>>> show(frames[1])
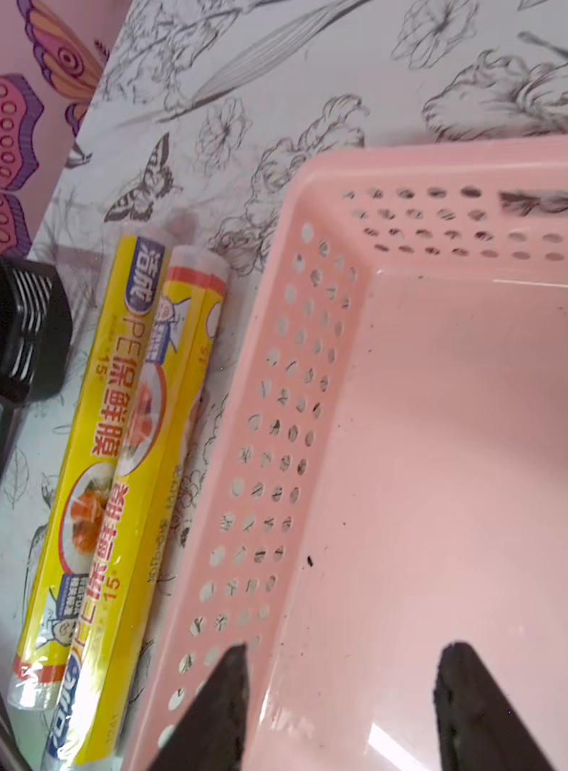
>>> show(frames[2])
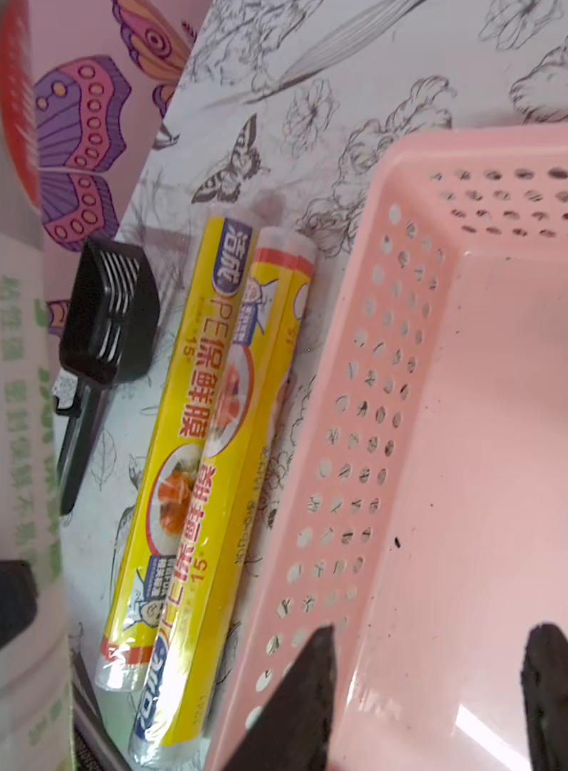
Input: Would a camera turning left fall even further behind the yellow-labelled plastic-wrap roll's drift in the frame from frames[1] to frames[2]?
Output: yes
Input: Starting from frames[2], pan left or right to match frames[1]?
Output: right
